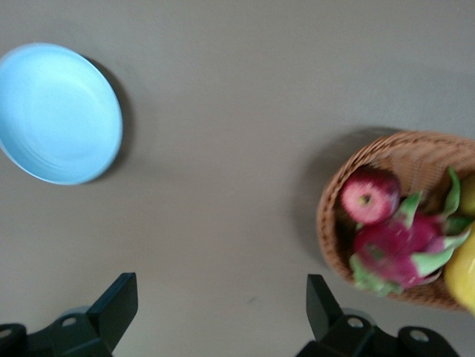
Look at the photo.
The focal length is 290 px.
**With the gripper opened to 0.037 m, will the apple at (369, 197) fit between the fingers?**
no

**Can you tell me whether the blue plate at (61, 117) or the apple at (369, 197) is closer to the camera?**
apple

